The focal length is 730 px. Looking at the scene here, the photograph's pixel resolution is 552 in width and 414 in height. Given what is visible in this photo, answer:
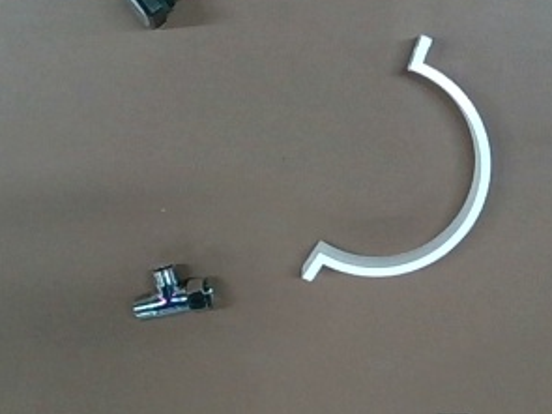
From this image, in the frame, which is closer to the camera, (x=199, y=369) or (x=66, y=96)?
(x=66, y=96)

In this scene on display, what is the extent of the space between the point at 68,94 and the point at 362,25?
8.84 inches

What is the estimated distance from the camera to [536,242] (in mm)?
537

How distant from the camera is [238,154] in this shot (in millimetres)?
540

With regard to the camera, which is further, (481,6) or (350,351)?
(350,351)

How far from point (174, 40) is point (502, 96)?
24.1cm

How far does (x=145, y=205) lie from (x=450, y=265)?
234 millimetres

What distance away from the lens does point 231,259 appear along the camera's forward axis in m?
0.556

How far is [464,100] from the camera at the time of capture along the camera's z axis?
1.658ft

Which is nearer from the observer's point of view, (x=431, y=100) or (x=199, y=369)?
(x=431, y=100)

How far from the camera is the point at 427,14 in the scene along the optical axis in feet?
1.672

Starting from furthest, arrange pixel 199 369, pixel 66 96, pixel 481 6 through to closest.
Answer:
pixel 199 369, pixel 66 96, pixel 481 6

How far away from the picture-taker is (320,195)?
0.541 meters

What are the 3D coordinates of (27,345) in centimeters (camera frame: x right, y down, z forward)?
(-19.8, 11.0, 58.3)

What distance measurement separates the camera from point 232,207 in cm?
54.8

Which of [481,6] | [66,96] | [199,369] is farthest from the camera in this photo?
[199,369]

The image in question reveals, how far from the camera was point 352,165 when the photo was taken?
1.755 ft

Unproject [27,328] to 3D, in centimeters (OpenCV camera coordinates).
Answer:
(-19.8, 9.6, 58.0)

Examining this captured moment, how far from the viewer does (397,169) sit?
53.3cm

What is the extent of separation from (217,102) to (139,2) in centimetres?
9.4

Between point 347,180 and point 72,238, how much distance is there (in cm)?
21.6

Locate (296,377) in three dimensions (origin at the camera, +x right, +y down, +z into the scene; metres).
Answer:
(0.016, 0.131, 0.571)

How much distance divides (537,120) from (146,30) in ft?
0.957
